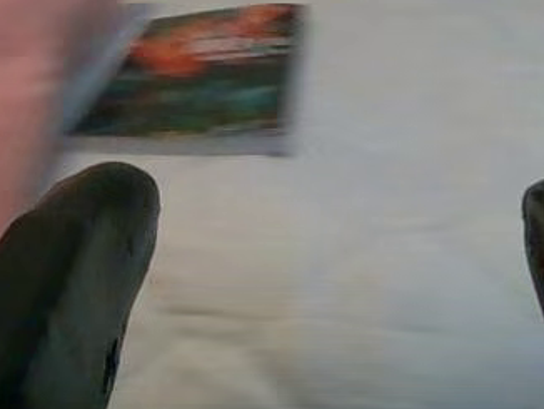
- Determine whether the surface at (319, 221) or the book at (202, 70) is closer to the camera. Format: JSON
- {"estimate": "surface at (319, 221)"}
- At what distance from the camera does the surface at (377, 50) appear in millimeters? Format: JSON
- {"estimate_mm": 517}
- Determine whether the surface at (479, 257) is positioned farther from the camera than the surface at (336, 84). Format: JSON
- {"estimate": false}
